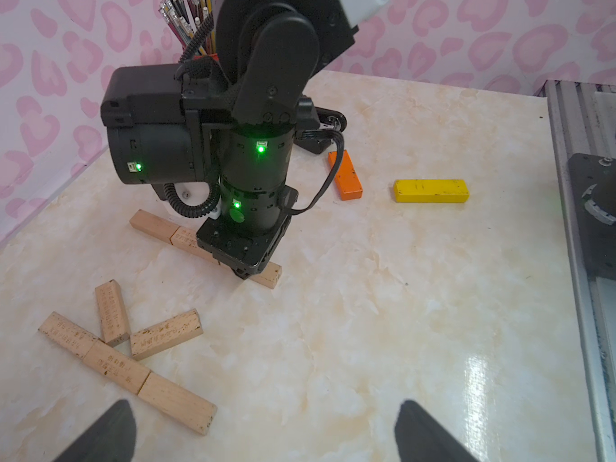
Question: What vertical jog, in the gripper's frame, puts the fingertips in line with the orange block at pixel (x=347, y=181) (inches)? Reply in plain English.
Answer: The TCP, moving up or down in the gripper's frame to center on the orange block at pixel (x=347, y=181), needs to go 1.3 inches down.

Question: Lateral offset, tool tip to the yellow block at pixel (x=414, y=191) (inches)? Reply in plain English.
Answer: Probably 7.9 inches to the right.

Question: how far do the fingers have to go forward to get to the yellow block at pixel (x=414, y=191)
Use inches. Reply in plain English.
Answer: Close to 13.0 inches.

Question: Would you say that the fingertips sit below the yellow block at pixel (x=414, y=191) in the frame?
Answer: Yes.

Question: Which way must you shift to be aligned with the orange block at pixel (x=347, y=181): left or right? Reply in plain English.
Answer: The orange block at pixel (x=347, y=181)? right.

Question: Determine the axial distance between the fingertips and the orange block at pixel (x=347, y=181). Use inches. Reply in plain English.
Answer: The orange block at pixel (x=347, y=181) is 14.0 inches ahead.

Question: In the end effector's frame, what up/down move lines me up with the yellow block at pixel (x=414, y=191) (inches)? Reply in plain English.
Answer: The up/down offset of the yellow block at pixel (x=414, y=191) from the tool axis, in the gripper frame, is 1.5 inches down.

